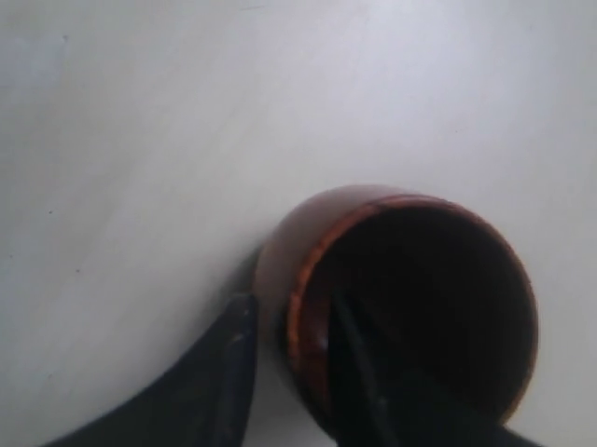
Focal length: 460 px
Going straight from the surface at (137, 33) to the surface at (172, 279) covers 97 millimetres.
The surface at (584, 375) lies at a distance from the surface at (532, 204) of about 81 millimetres.
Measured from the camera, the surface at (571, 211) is 218 millimetres away.
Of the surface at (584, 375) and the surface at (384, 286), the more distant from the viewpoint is the surface at (584, 375).
